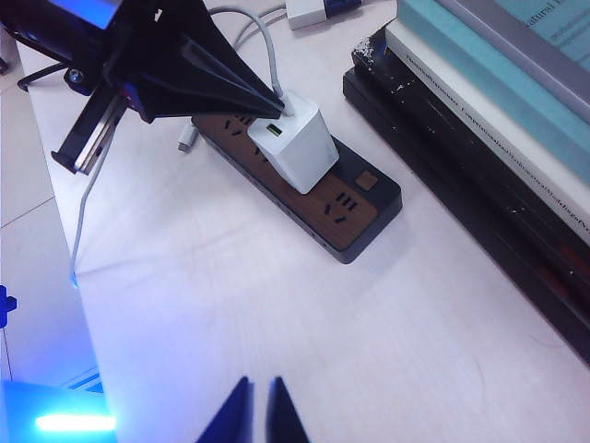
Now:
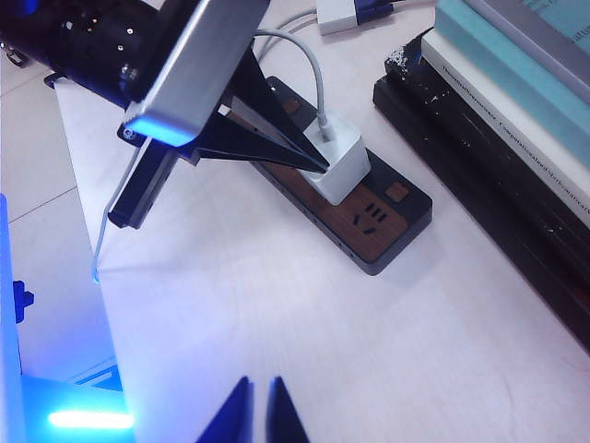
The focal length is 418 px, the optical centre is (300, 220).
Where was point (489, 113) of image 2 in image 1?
[451, 100]
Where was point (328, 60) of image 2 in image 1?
[299, 54]
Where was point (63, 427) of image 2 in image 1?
[51, 431]
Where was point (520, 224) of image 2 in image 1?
[485, 207]
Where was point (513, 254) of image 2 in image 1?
[481, 236]
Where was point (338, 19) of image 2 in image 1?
[308, 13]
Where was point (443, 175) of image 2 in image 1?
[412, 163]
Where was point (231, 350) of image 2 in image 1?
[209, 343]
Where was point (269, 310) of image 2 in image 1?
[246, 302]
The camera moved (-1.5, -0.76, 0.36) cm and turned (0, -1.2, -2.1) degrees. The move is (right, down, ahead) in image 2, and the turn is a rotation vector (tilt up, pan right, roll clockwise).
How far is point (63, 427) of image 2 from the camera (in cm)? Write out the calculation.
Same point in image 1: (51, 431)
Lens distortion: small
With the camera's turn undone = (51, 431) rotated by (0, 1.2, 2.1) degrees = (55, 419)
Disparity in x = 55 - 63 = -8 px, too small to triangulate
Estimated depth ≈ 47.5 cm
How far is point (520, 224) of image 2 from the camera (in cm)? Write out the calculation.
Same point in image 1: (485, 207)
Lens distortion: small
With the camera's turn undone = (485, 207) rotated by (0, 1.2, 2.1) degrees = (496, 214)
Disparity in x = 496 - 520 = -24 px
Pixels from centre = 496 - 300 = 196 px
Depth = (focal length * move right - pixels from centre * move ahead) / disparity = (418 * (-1.5) - 196 * 0.36) / (-24) = (-627 - 70.56) / (-24) = -697.56 / (-24) = 29.1 cm
